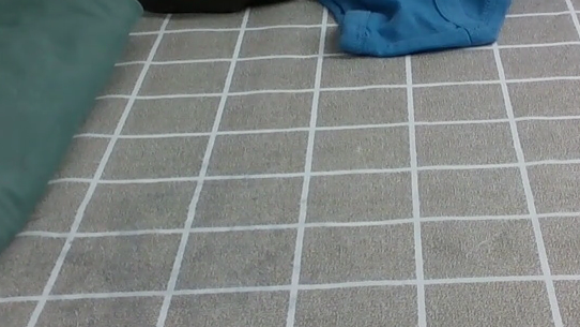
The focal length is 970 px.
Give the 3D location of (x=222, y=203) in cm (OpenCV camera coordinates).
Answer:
(-2.9, 1.7, 42.2)

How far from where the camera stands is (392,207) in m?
0.407

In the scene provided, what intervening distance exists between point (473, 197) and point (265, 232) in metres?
0.089

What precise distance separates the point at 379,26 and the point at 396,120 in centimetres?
9.5

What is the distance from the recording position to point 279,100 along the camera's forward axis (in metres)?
0.500

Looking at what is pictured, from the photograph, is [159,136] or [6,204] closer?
[6,204]

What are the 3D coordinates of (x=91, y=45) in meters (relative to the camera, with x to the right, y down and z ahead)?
(-0.102, -0.061, 0.513)

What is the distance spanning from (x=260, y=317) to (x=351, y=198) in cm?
8.2

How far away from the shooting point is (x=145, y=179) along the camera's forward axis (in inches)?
17.48

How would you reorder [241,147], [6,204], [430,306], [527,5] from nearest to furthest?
[430,306] → [6,204] → [241,147] → [527,5]

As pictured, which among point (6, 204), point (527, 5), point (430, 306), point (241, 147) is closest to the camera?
point (430, 306)

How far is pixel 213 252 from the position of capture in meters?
0.392

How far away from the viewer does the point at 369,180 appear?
0.427 m

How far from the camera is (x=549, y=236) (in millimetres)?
380

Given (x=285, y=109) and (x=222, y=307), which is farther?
(x=285, y=109)

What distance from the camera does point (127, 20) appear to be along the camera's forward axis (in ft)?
1.805

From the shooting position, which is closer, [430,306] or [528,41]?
[430,306]

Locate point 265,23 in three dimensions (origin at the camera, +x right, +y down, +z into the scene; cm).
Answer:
(-1.4, -8.4, 58.7)

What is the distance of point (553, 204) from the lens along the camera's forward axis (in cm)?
39.8

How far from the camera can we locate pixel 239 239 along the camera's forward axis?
1.303 ft

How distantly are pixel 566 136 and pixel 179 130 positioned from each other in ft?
0.612

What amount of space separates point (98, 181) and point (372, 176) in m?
0.125

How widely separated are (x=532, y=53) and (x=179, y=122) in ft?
0.626
